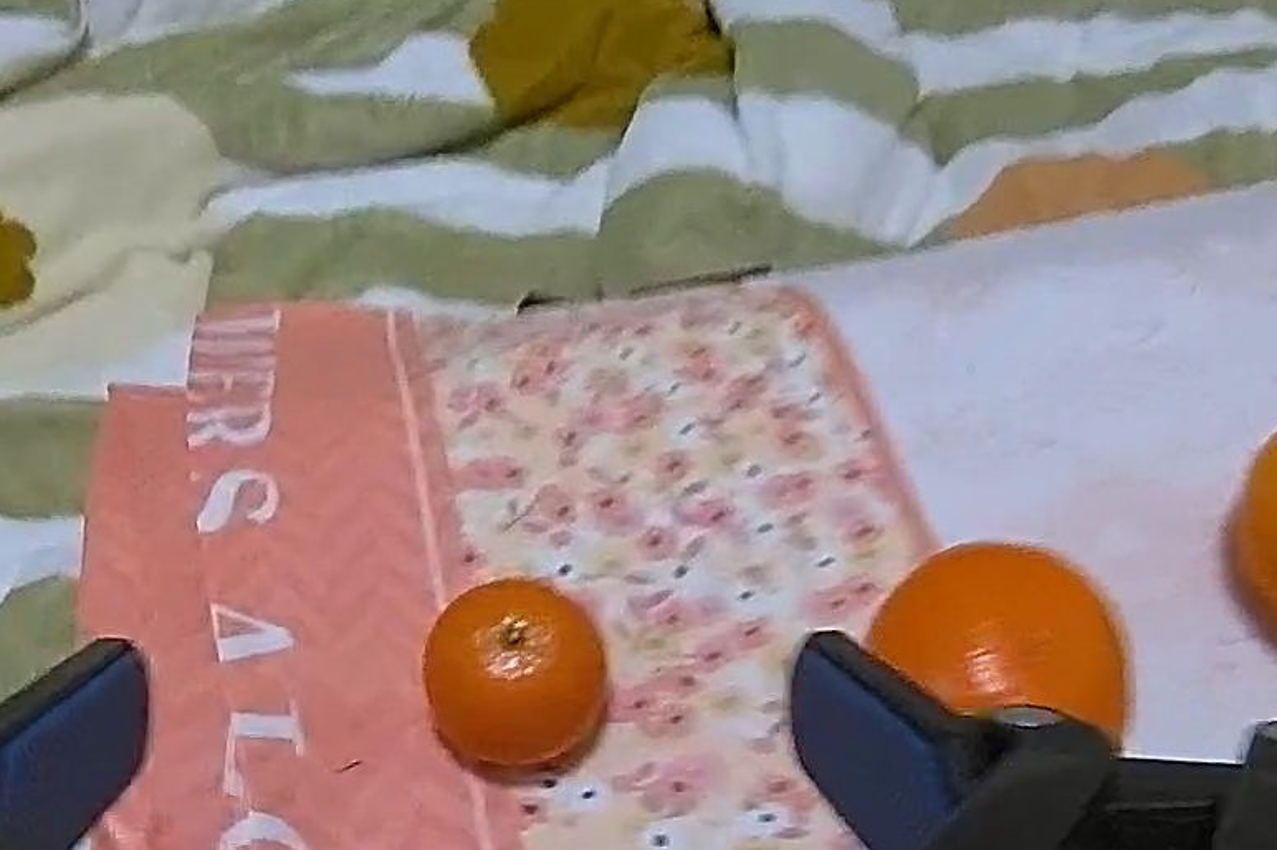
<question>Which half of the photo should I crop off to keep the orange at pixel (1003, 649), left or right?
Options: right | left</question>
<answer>left</answer>
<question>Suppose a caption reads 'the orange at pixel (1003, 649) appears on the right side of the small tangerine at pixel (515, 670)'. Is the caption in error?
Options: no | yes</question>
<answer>no</answer>
